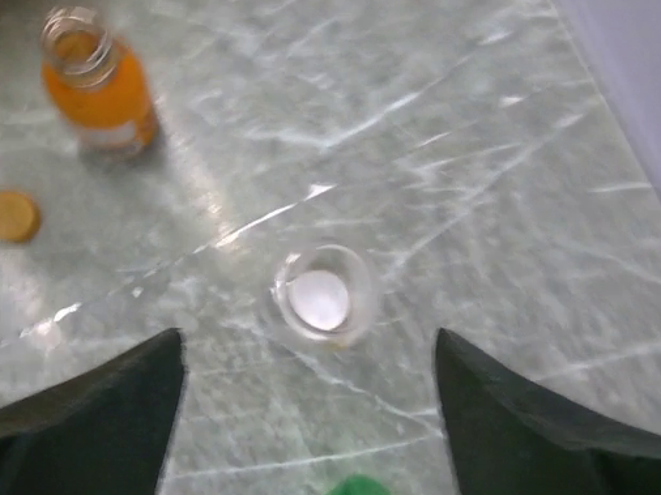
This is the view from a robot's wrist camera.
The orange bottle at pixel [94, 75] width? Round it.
approx. 0.06 metres
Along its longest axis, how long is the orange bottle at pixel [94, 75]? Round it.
approx. 0.11 metres
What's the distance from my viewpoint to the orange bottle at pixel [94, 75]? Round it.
approx. 0.29 metres
